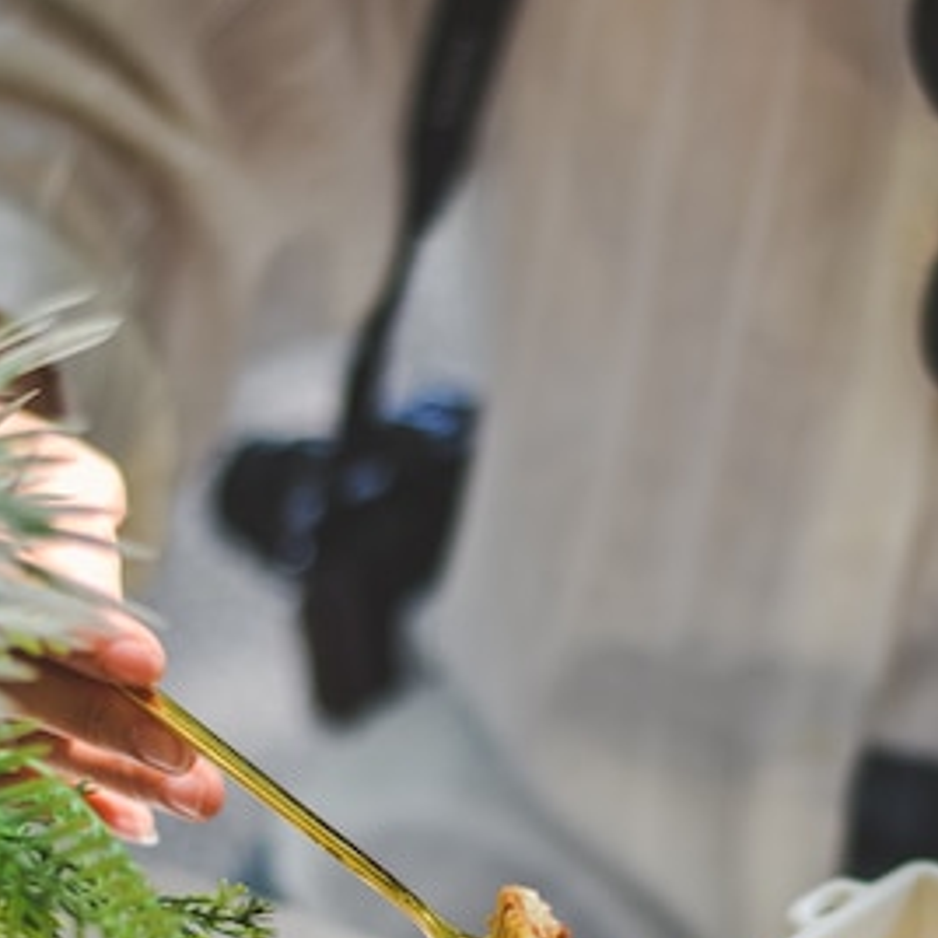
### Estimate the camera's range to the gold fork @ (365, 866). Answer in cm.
around 72.6 cm

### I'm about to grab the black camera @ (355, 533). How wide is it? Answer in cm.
around 10.2 cm

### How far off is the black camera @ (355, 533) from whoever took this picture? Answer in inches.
around 45.1 in

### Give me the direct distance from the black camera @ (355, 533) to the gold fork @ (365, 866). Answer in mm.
around 438 mm

